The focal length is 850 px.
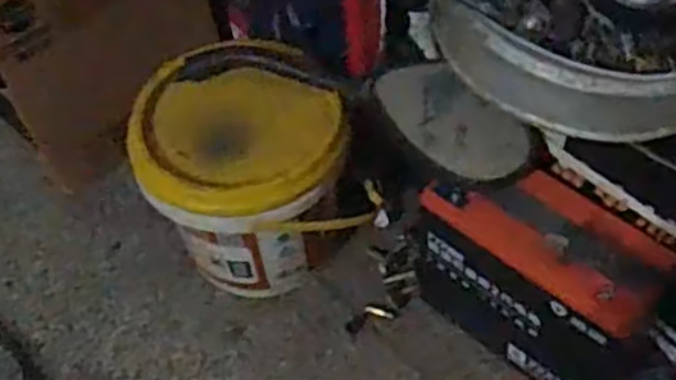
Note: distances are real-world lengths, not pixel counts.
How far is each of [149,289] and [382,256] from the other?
218 millimetres

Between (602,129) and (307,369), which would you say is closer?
(602,129)

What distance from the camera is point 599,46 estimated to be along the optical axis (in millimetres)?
532

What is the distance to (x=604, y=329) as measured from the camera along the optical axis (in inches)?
23.19

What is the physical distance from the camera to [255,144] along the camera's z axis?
686 millimetres

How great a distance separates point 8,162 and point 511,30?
1.874 ft

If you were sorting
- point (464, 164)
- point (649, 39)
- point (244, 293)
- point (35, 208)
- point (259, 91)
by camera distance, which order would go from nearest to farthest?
point (649, 39) → point (464, 164) → point (259, 91) → point (244, 293) → point (35, 208)

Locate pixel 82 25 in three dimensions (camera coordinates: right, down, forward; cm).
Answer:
(-22.3, -14.5, 75.5)

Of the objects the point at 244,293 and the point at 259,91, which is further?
the point at 244,293

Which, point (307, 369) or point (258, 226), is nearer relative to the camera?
point (258, 226)

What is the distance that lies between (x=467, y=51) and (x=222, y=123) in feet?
0.732

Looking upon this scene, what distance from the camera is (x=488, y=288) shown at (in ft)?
2.183

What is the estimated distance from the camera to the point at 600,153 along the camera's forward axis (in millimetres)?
600

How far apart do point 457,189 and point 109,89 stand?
35.2 centimetres

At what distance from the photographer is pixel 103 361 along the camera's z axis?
2.494 ft

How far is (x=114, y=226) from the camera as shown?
0.854m

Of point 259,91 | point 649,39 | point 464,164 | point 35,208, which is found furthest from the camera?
point 35,208

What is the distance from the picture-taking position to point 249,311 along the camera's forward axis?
2.547 feet

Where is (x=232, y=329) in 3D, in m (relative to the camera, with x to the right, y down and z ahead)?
(-0.092, 0.123, 0.770)

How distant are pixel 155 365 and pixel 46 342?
0.335 feet

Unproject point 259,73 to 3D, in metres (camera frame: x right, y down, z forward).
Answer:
(-0.066, -0.098, 0.718)

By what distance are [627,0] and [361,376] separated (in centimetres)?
38.9

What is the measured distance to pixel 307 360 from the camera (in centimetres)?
74.6
